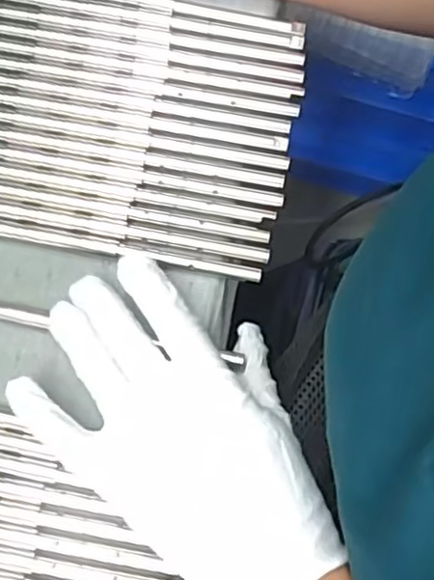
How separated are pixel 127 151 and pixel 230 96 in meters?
0.062

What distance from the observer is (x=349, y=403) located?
9.61 inches

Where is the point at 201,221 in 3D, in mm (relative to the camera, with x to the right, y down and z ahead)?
(-9, -35, 339)

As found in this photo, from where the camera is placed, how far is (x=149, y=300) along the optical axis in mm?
315

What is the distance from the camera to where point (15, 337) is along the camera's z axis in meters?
0.331

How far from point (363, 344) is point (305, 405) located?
0.143m

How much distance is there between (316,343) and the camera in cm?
39.2

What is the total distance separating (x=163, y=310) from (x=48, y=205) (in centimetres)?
8.5

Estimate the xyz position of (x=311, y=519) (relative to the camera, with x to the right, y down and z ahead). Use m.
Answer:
(0.038, 0.092, 0.277)

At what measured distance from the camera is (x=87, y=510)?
0.309 metres

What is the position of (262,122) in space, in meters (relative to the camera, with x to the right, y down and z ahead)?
(0.023, -0.088, 0.350)

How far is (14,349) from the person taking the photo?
33.0 cm

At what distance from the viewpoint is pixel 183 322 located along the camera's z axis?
0.308 metres

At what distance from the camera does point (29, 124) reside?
1.137ft

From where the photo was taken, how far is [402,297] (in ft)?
0.741
